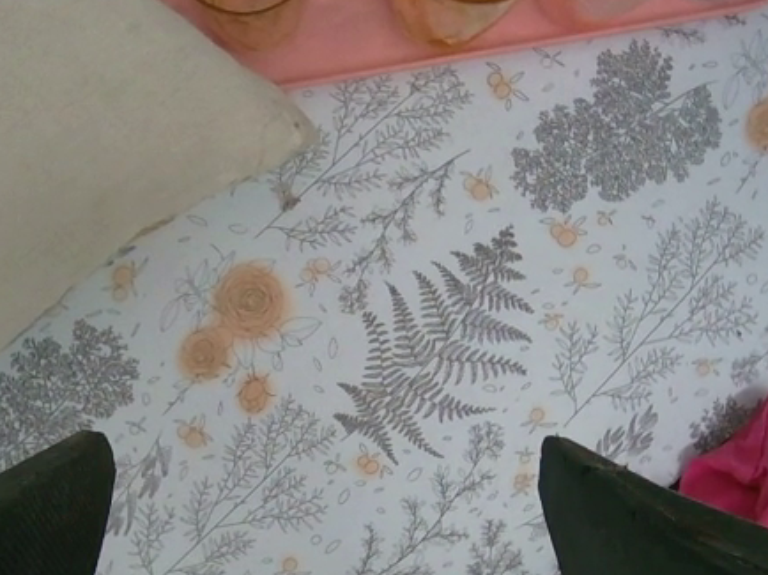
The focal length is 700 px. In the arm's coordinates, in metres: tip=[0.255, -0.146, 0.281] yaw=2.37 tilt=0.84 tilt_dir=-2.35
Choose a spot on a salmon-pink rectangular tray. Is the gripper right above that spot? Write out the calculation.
Salmon-pink rectangular tray: at (349, 36)
Where the gripper would land: (321, 378)
Error right in the picture ≈ 0.016 m
Error up in the picture ≈ 0.203 m
Picture right, in the arm's axes = (cos(yaw), sin(yaw)) = (cos(2.37), sin(2.37)) = (-0.717, 0.697)
Picture up, in the arm's axes = (-sin(yaw), cos(yaw)) = (-0.697, -0.717)
Move = error right × picture right + error up × picture up = 0.016 × (-0.717, 0.697) + 0.203 × (-0.697, -0.717) = (-0.153, -0.134) m
Goal = tip + move = (0.255, -0.146) + (-0.153, -0.134) = (0.102, -0.280) m
Length of the move = √((-0.153)² + (-0.134)²) = 0.203 m
Lined up (within 0.02 m)? 0.203 ≥ 0.02, so no
